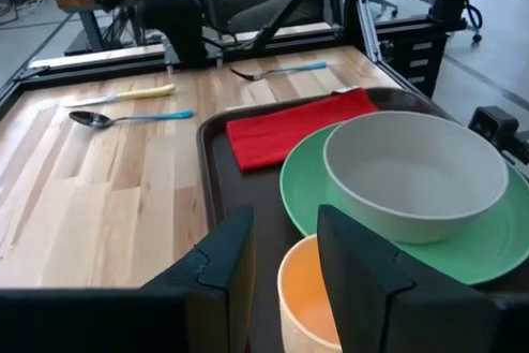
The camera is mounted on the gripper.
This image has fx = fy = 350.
[request] Aligning with the plate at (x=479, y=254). Lateral correction? Vertical correction (inches)? Answer in JSON. Count right and up as positive.
[reply] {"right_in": 7.6, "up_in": -5.3}
[request] How far away along the pointing direction is the plate from the gripper fingertips (inches)? Answer in JSON.
[reply] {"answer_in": 6.9}
[request] left or right of the jaws: the bowl at (x=418, y=171)
Answer in JSON.
[reply] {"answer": "right"}
[request] how far ahead of the gripper tips is the napkin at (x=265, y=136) along its axis
(Unit: inches) Answer in JSON.
[reply] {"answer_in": 15.7}
[request] How far forward is the bowl at (x=418, y=171), measured from the fingertips along where the gripper points (inches)? Answer in JSON.
[reply] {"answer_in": 11.4}
